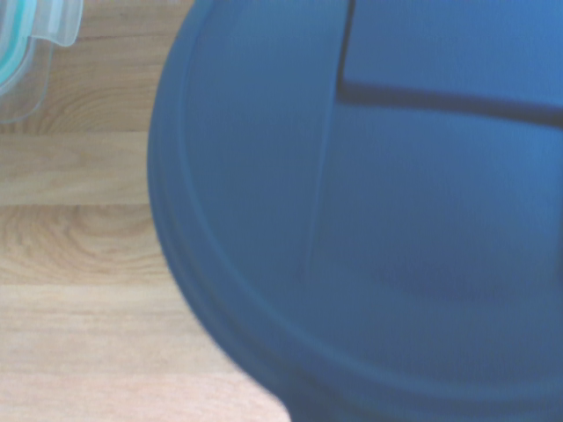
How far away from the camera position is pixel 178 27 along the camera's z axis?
379mm

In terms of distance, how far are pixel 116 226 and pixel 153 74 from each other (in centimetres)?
11.0

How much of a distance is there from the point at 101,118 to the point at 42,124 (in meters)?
0.039

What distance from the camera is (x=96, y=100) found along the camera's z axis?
14.29 inches

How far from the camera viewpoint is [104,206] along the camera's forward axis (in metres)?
0.339

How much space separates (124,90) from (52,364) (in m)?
0.180

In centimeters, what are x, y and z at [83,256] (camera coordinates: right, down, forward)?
(-12.2, 3.1, 32.9)

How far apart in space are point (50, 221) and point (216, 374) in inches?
5.60

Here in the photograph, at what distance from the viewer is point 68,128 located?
35.7 centimetres

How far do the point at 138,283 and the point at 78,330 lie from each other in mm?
42

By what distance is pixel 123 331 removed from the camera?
314 mm

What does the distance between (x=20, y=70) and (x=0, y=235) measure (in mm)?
115

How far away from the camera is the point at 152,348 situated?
1.018ft

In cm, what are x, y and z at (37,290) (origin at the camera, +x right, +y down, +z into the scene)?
(-14.7, 5.1, 32.4)

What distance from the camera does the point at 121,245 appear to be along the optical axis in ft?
1.084

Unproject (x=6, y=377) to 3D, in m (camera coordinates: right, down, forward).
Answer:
(-0.158, 0.099, 0.309)

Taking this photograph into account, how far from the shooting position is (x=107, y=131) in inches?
14.00

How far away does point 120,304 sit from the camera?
12.56 inches
